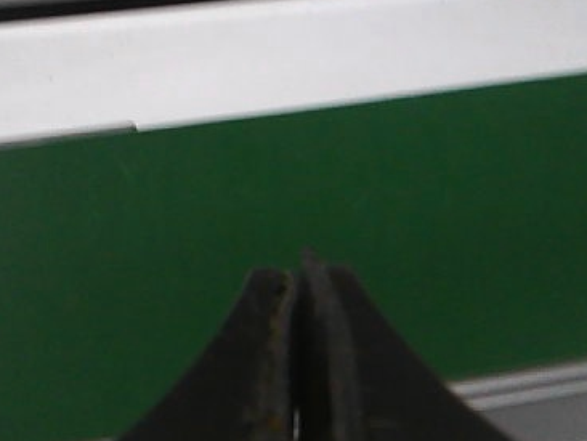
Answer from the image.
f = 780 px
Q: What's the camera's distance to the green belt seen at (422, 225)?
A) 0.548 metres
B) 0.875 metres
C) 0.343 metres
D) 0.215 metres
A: C
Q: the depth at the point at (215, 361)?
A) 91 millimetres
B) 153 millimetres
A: A
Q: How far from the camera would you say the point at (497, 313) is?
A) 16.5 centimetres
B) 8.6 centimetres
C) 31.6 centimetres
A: C
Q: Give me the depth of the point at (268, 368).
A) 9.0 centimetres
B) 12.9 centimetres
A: A
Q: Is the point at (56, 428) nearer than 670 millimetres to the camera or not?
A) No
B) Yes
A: B
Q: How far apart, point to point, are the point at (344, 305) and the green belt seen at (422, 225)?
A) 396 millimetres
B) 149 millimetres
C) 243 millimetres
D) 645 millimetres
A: C
